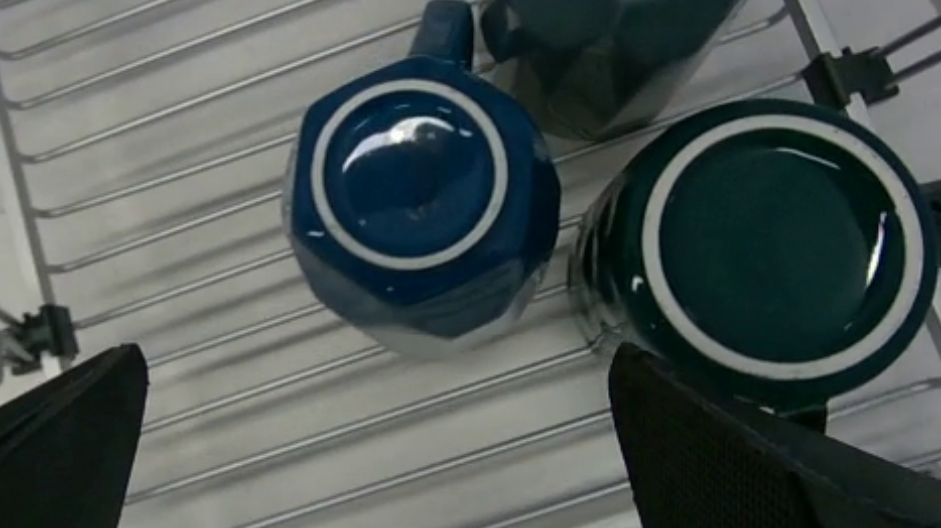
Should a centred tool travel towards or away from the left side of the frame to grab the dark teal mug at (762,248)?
Away from.
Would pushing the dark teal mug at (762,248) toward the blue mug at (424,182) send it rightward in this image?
No.
